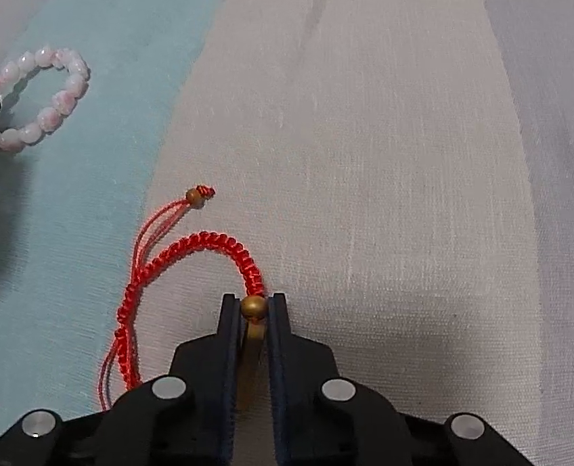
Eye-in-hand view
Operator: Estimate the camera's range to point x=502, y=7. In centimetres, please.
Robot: 19.0
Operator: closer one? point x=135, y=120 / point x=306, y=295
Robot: point x=306, y=295
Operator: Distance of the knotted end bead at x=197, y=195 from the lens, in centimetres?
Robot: 15.4
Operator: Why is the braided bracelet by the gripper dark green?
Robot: The braided bracelet by the gripper is red, not dark green.
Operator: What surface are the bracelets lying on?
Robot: A cloth with wide coloured bands
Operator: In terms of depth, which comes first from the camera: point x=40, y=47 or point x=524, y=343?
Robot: point x=524, y=343
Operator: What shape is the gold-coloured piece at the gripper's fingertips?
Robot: It is round, like a small ball.
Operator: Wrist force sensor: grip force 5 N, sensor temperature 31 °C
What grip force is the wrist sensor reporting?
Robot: The wrist sensor reports a grip force of 5 N.
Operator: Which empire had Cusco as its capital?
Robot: The Inca Empire
